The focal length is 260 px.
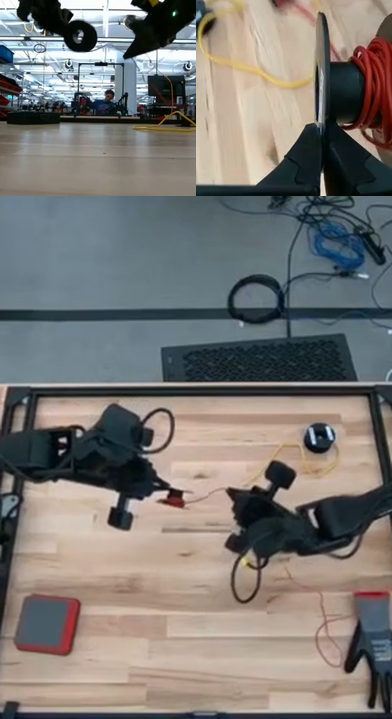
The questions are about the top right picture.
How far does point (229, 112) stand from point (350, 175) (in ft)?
1.12

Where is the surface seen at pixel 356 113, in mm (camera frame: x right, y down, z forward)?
(26, 7, 106)

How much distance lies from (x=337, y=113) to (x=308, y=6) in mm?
335

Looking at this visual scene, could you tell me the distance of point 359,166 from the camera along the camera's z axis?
6.7cm

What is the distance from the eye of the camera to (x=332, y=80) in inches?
4.16

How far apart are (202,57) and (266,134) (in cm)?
20.1

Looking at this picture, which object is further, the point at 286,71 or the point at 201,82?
the point at 201,82

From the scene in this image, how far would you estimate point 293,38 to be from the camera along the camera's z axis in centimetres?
39.3

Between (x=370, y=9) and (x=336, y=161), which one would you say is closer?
(x=336, y=161)

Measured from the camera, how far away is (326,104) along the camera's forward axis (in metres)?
0.09

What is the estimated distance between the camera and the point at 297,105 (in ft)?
1.14

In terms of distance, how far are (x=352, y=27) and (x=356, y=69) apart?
10.78 inches

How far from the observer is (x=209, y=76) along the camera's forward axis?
1.405 feet

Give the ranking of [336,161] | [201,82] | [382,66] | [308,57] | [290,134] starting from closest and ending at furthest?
[336,161]
[382,66]
[290,134]
[308,57]
[201,82]

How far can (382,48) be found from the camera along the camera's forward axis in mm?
107

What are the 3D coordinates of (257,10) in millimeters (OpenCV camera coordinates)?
(-65, -153, 444)

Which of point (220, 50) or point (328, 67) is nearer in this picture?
point (328, 67)

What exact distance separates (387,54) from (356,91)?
0.78 inches

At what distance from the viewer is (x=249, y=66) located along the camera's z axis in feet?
1.32

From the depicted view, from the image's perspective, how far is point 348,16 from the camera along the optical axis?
37.0 centimetres

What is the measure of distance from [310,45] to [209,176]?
235mm

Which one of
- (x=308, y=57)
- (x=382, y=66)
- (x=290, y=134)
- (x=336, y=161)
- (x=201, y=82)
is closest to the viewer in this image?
(x=336, y=161)

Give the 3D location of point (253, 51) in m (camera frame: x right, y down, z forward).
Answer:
(-0.066, -0.075, 0.412)
